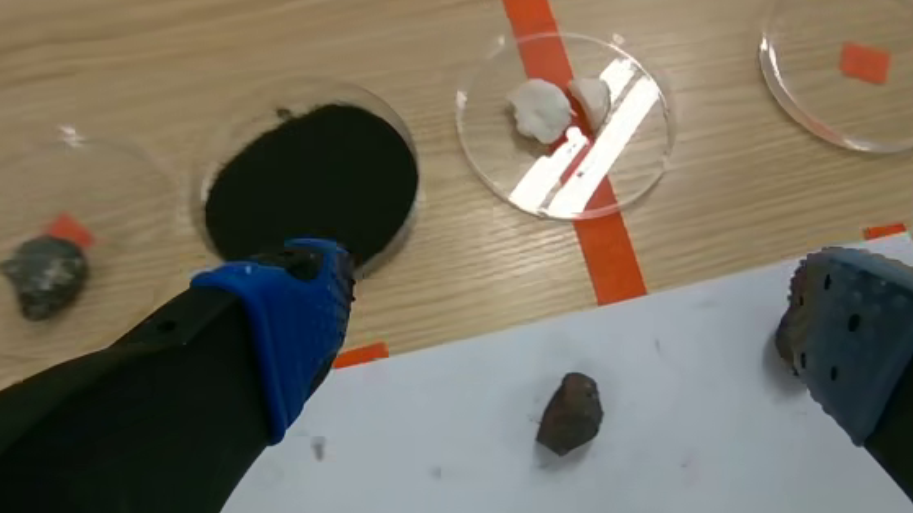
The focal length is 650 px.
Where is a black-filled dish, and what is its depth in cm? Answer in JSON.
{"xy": [311, 180], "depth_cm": 24.1}
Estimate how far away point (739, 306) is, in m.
0.239
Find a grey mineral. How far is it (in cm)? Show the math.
Location: (44, 268)
Edges: (29, 240), (66, 307)
Size in pixels = sqrt((66 - 29)**2 + (307 - 240)**2) = 77 px
Physical size ~ 2.6 cm
Distance = focal length * physical size / size in pixels = 650 * 2.6 / 77 = 21.9 cm
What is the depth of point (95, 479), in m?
0.067
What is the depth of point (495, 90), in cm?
25.8
